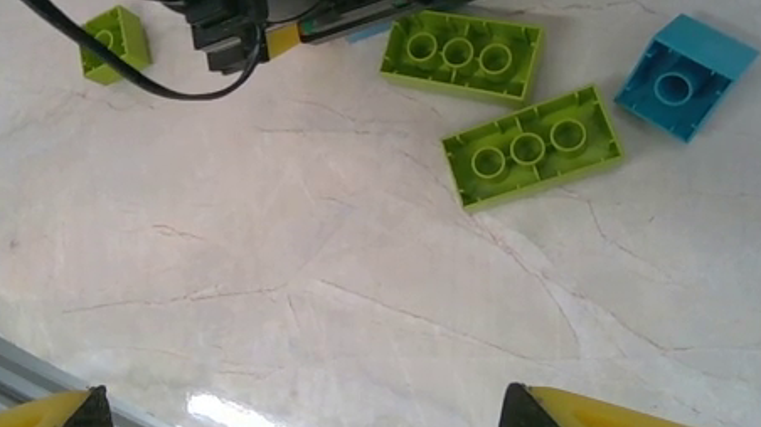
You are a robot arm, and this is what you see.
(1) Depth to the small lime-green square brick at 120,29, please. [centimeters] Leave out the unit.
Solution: 36.5
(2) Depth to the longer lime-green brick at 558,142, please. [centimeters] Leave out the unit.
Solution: 26.2
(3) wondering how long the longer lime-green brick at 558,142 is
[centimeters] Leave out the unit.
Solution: 6.2
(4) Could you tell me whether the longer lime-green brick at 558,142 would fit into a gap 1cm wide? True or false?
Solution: False.
